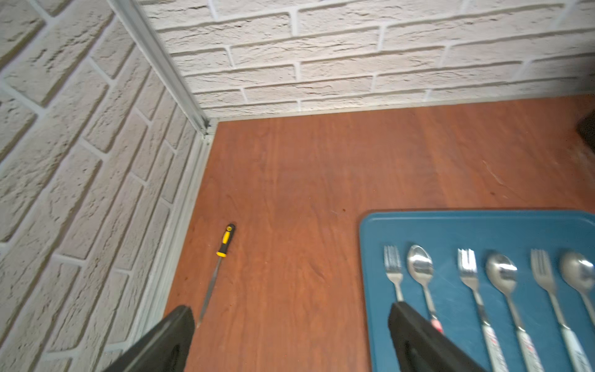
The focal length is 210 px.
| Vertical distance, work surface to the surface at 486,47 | 104 millimeters |
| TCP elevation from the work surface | 290 millimeters |
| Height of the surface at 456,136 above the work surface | 0 millimeters |
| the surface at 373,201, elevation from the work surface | 0 millimeters |
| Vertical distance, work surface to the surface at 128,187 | 98 millimeters |
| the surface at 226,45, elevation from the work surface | 170 millimeters |
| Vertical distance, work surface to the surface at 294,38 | 166 millimeters |
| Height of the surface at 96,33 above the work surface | 266 millimeters |
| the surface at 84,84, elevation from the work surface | 238 millimeters |
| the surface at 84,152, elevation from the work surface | 188 millimeters |
